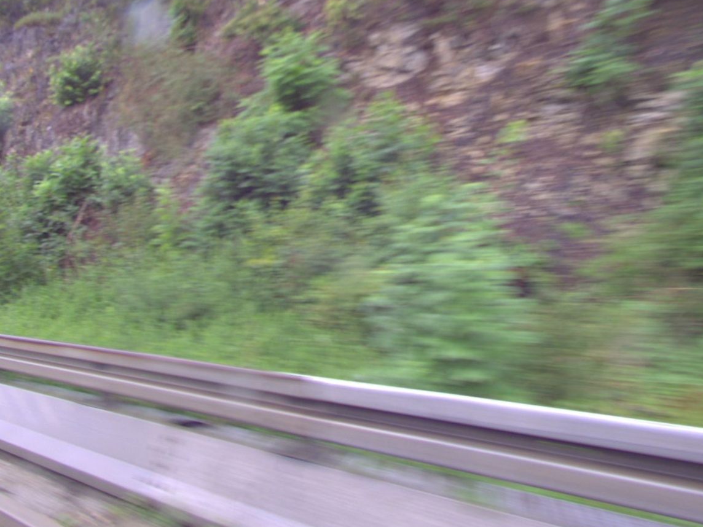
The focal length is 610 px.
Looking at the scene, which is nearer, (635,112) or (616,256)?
(616,256)

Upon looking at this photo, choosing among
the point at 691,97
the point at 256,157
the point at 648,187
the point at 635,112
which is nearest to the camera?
the point at 691,97

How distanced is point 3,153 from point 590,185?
19347 mm

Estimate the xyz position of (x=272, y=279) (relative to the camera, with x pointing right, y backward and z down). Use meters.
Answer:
(-0.92, -7.02, 0.18)

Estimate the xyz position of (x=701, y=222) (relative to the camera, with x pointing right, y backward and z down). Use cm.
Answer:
(338, -632, -39)

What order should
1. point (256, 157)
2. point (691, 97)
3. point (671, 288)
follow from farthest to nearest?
1. point (256, 157)
2. point (691, 97)
3. point (671, 288)

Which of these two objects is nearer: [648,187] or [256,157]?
[648,187]

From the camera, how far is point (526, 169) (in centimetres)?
844

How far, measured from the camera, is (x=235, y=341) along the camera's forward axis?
20.3 ft

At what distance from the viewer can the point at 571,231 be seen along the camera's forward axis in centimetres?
745

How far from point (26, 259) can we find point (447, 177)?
8.21 meters

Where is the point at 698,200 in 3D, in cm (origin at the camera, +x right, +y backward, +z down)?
(333, -627, -59)

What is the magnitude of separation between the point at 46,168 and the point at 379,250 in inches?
431

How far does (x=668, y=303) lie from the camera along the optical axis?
5501 mm

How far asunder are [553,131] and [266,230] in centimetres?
424

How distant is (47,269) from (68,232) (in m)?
1.49

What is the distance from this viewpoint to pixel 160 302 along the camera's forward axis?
7642mm

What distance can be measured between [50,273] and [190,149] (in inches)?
151

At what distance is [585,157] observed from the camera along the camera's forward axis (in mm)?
8026

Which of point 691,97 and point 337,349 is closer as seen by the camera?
point 337,349

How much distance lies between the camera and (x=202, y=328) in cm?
708

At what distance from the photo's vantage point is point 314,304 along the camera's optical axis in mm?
6930

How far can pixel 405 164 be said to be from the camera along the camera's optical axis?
8568 millimetres
